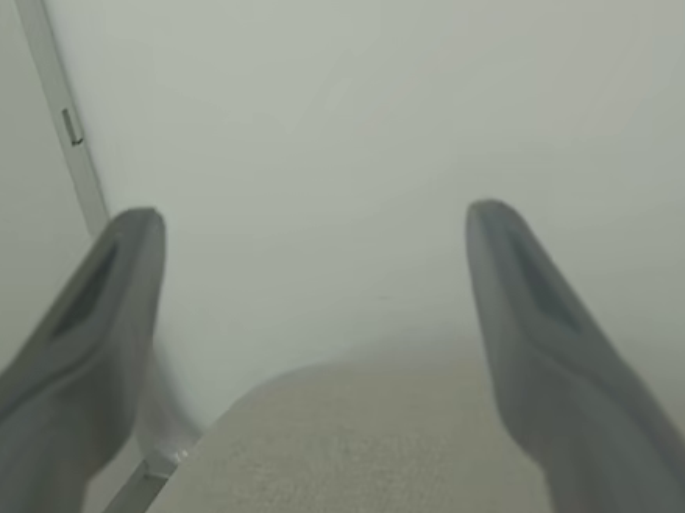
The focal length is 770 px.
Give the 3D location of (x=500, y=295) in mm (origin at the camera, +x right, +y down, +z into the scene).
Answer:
(18, 4, 90)

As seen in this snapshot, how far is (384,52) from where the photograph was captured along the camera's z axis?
581 mm

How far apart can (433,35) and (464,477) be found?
318mm

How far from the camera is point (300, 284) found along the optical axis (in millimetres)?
734

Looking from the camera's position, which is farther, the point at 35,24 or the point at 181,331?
the point at 181,331

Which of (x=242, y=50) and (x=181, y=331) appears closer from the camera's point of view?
(x=242, y=50)

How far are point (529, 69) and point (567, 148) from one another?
0.067 metres

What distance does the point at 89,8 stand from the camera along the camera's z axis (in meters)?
0.667

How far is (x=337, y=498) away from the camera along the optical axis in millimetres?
417

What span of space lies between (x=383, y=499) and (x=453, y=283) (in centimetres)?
28.1

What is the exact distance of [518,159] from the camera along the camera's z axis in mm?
583

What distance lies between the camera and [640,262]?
1.928ft

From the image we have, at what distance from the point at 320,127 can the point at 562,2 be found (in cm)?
22.3

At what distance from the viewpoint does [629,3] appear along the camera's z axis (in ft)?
1.629

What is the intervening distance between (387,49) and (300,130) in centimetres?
11.2

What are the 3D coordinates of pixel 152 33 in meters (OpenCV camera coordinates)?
(-0.169, -0.197, 0.654)

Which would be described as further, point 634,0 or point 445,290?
point 445,290

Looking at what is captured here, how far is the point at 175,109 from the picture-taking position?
26.99 inches

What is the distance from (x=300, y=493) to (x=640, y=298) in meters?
0.327

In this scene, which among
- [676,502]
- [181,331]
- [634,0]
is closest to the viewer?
[676,502]

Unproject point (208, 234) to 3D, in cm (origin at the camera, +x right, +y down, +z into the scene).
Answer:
(-13.2, -2.2, 74.7)

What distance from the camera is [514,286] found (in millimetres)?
90

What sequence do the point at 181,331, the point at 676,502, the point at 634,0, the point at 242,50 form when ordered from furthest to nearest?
the point at 181,331 → the point at 242,50 → the point at 634,0 → the point at 676,502
